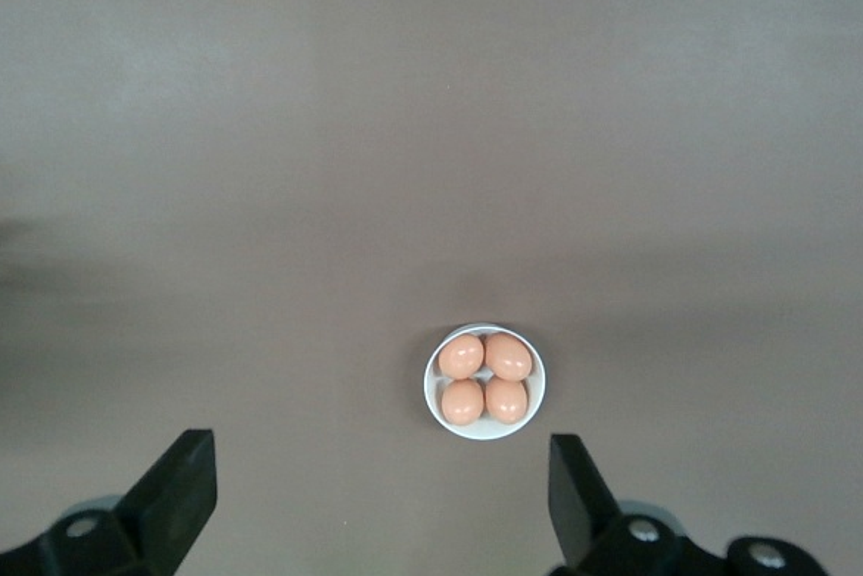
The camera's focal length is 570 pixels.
Operator: How far in the gripper's pointing direction does the top egg located at <461, 354> lie beyond the fingertips (inches)? Reply in plain English.
Robot: Close to 15 inches.
Operator: Estimate the camera's range to the white bowl located at <485, 427>. Measure in inches. Reply in plain English.
Robot: I'd say 22 inches.
Operator: For alignment with the white bowl located at <485, 427>, would you move the gripper left or right? Reply in plain English.
Robot: Hmm, right.
Operator: In this wrist-cam shot, is the top egg located at <461, 354> on the left or the right side of the fingers? Reply in plain English.
Robot: That's right.
